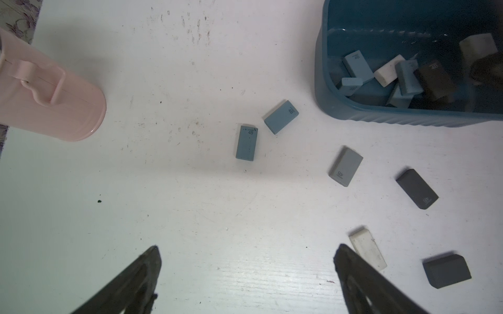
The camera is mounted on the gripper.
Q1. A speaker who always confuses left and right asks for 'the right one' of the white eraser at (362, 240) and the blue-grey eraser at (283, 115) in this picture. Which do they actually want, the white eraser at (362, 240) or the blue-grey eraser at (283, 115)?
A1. the blue-grey eraser

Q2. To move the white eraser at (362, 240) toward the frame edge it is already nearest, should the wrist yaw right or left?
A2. left

